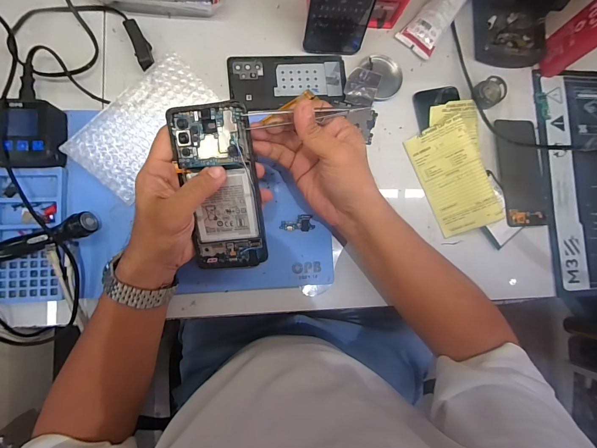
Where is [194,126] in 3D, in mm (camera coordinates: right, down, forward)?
(-95, -88, 285)

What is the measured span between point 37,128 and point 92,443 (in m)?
0.34

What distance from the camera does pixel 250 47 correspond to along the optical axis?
0.42m

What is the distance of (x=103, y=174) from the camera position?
0.36 metres

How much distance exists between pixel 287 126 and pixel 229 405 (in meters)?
0.30

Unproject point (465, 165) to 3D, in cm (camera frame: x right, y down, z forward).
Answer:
(21.8, -7.7, 41.0)

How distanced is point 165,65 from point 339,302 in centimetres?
35.9

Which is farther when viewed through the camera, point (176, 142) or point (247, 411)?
point (247, 411)

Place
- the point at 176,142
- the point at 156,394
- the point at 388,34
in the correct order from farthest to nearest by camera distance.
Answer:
the point at 156,394
the point at 388,34
the point at 176,142

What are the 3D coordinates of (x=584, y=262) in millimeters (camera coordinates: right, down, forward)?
(411, 56, 452)

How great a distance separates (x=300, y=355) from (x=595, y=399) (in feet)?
4.66

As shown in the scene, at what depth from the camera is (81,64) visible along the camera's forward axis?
372 mm

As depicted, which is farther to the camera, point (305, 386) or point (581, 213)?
point (581, 213)

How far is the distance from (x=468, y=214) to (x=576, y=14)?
0.32 m

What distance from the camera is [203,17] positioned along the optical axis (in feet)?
1.34

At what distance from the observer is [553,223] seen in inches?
17.84

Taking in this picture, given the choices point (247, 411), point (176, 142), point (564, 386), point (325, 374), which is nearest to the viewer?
point (176, 142)

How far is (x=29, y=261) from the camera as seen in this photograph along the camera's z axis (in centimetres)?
35.0

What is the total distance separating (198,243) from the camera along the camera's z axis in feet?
1.07

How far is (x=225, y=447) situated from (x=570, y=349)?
148.8 cm

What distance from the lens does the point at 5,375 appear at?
1.216 feet

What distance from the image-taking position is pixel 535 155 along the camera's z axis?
1.527 feet
